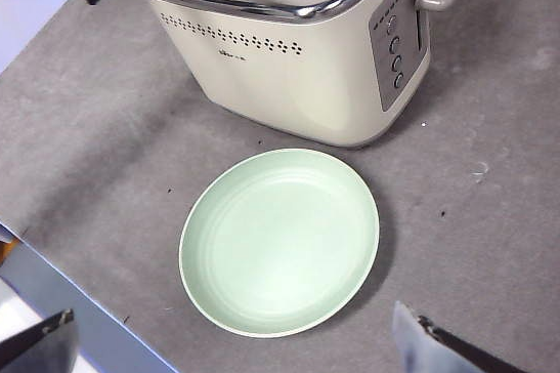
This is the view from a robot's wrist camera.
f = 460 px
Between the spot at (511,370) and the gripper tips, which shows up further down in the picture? In the picture, the spot at (511,370) appears further down.
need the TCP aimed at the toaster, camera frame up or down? Go up.
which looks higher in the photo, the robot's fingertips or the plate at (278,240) In the photo, the plate at (278,240) appears higher than the robot's fingertips.
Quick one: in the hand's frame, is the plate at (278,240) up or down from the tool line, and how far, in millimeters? Move 100 mm down.
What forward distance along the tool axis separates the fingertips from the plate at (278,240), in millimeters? About 308 mm, forward only.
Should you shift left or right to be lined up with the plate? Pretty sure it's right.
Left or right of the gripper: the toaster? It's right for the toaster.
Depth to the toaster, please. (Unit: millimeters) Its depth is about 369 mm.
